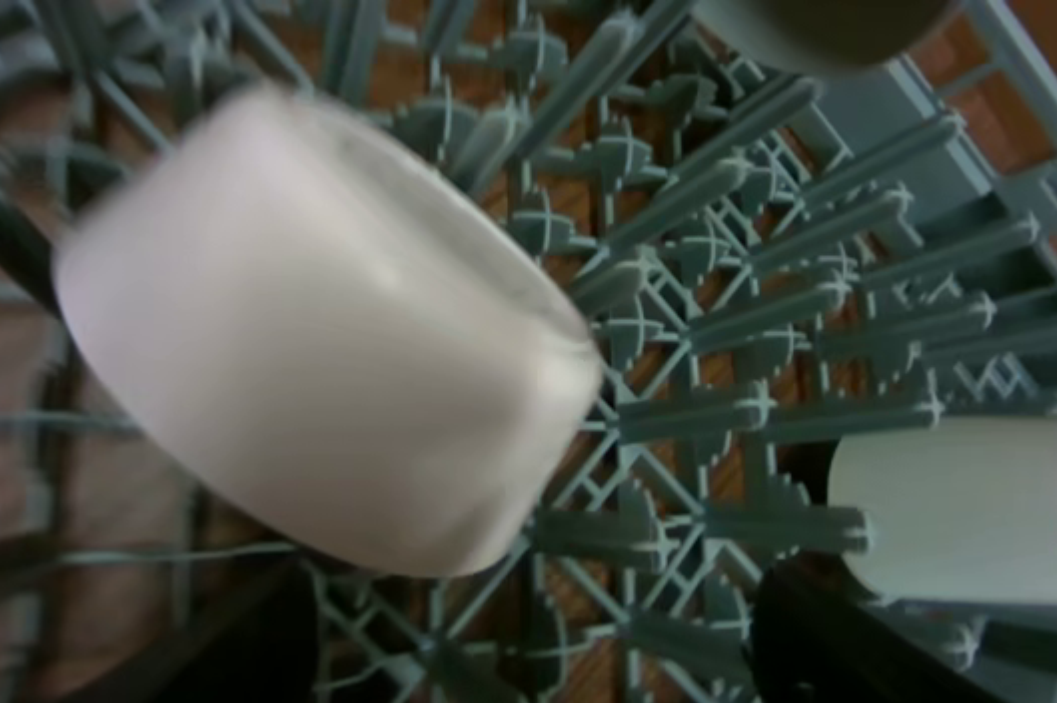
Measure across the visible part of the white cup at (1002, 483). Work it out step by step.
Real size ~ 6.4 cm
Edges: (1000, 604), (1004, 418)
Size in pixels = sqrt((1004 - 1000)**2 + (604 - 418)**2) = 186 px
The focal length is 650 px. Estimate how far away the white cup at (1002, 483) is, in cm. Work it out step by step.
Distance = focal length * real size / size in pixels = 650 * 6.4 / 186 = 22.4 cm
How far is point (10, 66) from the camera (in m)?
0.195
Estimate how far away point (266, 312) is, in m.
0.114
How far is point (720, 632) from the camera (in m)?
0.201
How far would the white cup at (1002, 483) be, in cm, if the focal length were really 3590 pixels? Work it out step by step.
Distance = focal length * real size / size in pixels = 3590 * 6.4 / 186 = 123.5 cm
